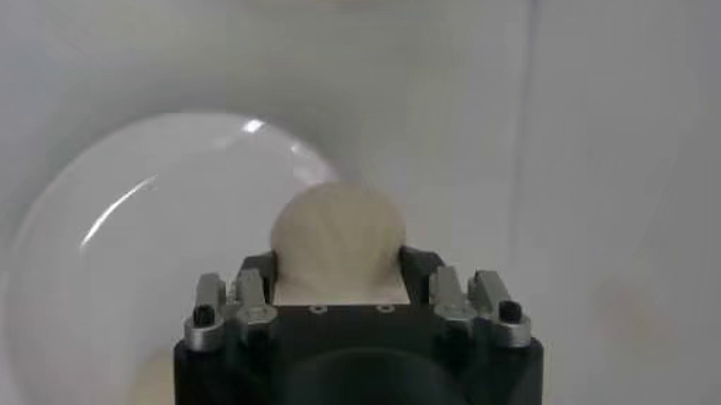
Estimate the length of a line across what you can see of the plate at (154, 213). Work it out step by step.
Actual size ≈ 27.7 cm
Edges: (15, 374), (249, 118)
Apparent size = √((249 - 15)² + (374 - 118)²) = 347 px
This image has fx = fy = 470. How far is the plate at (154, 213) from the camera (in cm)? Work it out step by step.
Distance from the camera = focal length · actual size / apparent size = 470 · 27.7 / 347 = 37.5 cm
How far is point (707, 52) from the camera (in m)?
0.629
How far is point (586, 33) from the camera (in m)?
0.572
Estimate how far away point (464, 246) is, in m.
0.513
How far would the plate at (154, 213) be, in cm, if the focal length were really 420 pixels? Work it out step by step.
Distance from the camera = focal length · actual size / apparent size = 420 · 27.7 / 347 = 33.5 cm
